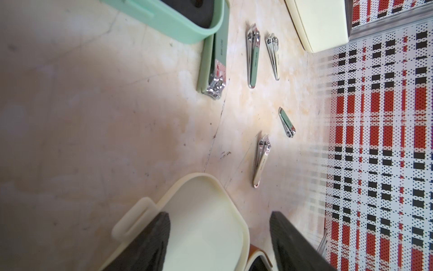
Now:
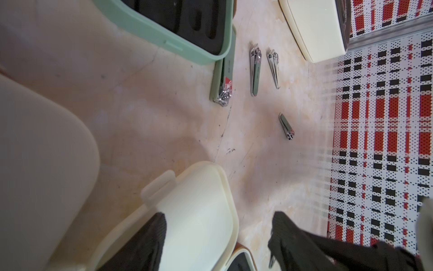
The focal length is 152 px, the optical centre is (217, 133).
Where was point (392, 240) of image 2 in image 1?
[388, 234]
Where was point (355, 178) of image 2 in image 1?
[350, 173]
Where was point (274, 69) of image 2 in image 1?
[273, 56]
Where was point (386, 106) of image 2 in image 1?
[382, 99]
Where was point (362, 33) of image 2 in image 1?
[358, 25]
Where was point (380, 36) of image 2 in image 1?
[375, 28]
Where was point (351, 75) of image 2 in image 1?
[346, 69]
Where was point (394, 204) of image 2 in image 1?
[389, 199]
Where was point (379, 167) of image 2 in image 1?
[375, 162]
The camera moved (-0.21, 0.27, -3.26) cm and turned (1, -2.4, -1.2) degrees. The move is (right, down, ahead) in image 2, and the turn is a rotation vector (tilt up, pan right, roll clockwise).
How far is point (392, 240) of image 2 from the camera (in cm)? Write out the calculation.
Same point in image 1: (388, 234)
Lens distortion: small, but non-square pixels can throw off triangulation
Estimated depth ~ 51.4 cm
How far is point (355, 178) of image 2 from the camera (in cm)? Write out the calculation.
Same point in image 1: (350, 173)
Lens distortion: small
With the camera's turn undone = (350, 173) rotated by (-1, 2.4, 1.2) degrees = (361, 180)
Parallax in x = 361 - 355 = 6 px, too small to triangulate
Estimated depth ~ 59.8 cm
